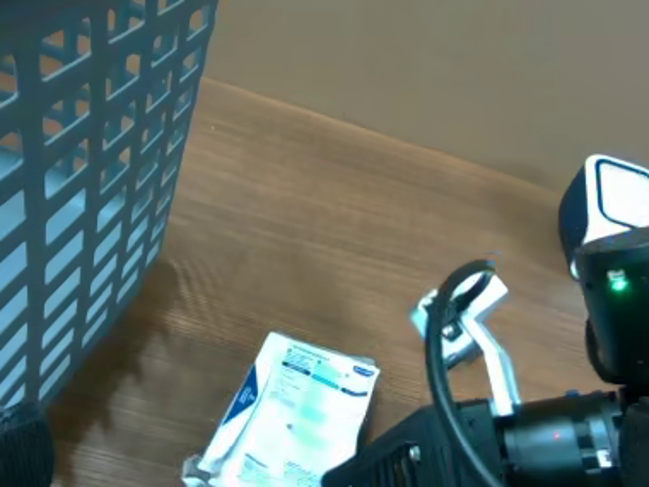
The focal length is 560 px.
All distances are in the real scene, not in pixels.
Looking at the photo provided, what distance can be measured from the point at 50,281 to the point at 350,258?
0.975ft

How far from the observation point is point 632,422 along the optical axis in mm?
89

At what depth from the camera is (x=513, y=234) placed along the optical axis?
0.588 m

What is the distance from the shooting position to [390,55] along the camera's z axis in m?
0.630

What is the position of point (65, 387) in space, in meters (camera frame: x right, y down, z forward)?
(-0.156, 0.086, 0.338)

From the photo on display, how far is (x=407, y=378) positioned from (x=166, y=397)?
0.170 meters

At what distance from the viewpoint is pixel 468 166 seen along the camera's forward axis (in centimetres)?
67.4

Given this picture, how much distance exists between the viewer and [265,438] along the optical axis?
1.062ft

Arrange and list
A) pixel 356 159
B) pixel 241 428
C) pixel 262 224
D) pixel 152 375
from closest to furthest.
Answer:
pixel 241 428
pixel 152 375
pixel 262 224
pixel 356 159

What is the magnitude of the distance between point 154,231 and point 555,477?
0.258 meters

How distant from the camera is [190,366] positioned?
14.62 inches

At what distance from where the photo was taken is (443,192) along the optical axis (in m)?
0.615

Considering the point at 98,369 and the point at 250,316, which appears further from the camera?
the point at 250,316

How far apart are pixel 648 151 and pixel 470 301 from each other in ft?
1.613

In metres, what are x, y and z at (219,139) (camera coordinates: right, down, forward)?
(-0.109, -0.109, 0.581)

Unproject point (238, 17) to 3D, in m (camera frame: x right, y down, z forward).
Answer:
(-0.099, -0.258, 0.633)

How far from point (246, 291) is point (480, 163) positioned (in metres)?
0.389

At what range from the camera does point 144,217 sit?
314 millimetres

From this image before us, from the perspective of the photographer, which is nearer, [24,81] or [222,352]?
[24,81]

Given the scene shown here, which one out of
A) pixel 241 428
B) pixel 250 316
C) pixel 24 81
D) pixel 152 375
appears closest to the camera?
pixel 24 81

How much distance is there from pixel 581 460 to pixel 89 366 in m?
0.285

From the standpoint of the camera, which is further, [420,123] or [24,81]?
[420,123]

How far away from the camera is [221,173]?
0.539 m
